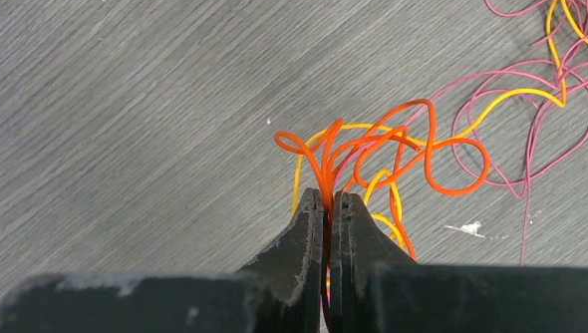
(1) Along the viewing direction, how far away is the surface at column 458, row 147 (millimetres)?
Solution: That's 225 millimetres.
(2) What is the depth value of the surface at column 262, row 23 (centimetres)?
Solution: It's 21.9 centimetres away.
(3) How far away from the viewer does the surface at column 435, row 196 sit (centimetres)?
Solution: 23.3 centimetres or so.
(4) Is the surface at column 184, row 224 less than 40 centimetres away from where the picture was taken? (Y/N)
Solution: Y
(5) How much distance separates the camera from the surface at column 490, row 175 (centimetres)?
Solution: I'd estimate 22.7 centimetres.
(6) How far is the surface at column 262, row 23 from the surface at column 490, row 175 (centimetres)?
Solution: Just about 14.7 centimetres.
